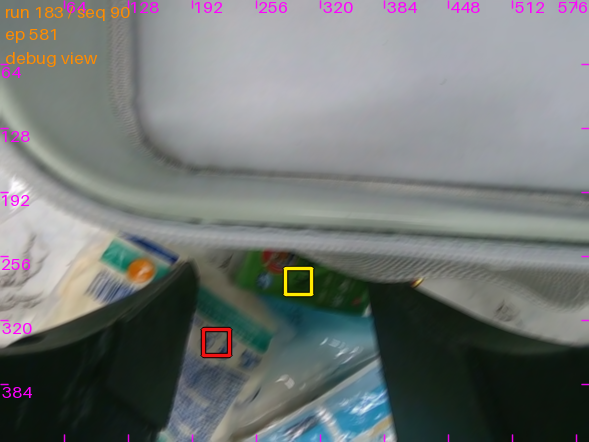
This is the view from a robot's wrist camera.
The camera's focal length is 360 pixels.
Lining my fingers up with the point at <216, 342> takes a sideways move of 1 in left.
